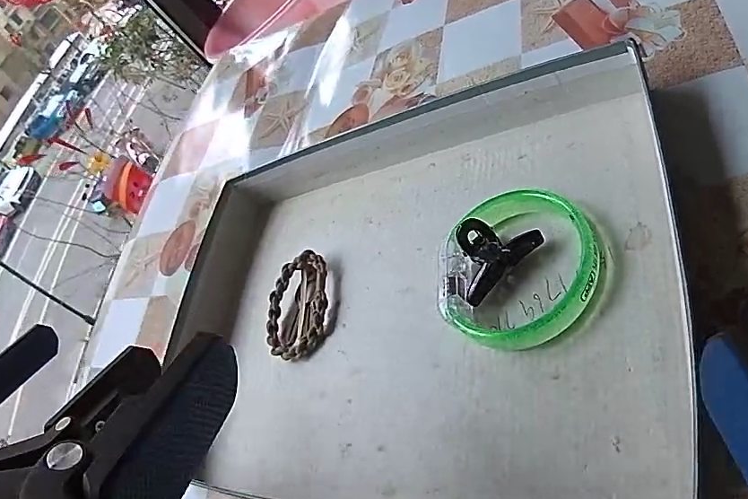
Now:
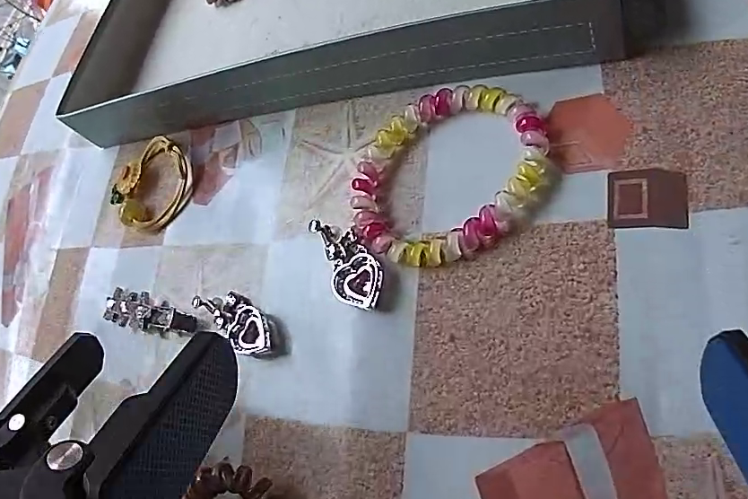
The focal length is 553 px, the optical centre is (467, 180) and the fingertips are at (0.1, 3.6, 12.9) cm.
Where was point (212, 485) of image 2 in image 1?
out of view
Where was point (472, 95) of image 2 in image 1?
out of view
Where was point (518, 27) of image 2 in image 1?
[596, 492]
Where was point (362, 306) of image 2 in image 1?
out of view
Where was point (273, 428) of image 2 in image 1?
out of view
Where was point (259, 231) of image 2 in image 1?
out of view
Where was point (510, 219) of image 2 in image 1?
out of view
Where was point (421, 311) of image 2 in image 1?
out of view
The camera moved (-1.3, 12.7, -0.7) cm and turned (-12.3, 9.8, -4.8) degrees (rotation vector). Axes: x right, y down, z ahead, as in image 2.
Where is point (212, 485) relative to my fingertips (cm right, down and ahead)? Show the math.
In image 1: out of view, so can't triangulate
Depth ≈ 15.1 cm
Right of the camera ≈ -8.6 cm
Down from the camera ≈ 10.3 cm
Offset = (right, down, depth) - fingertips = (-8.6, 10.3, 15.1) - (0.1, 3.6, 12.9) = (-8.7, 6.7, 2.2) cm
Would the fingertips close on that exact spot? no
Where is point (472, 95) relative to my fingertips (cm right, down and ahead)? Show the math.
In image 1: out of view, so can't triangulate
Depth ≈ 19.6 cm
Right of the camera = (x - centre x) · depth / focal length = (472 - 467) · 19.6 / 553 = 0.2 cm
Down from the camera = (y - centre y) · depth / focal length = (95 - 180) · 19.6 / 553 = -3.0 cm
Offset = (right, down, depth) - fingertips = (0.2, -3.0, 19.6) - (0.1, 3.6, 12.9) = (0.1, -6.6, 6.7) cm
Would the fingertips close on that exact spot? no
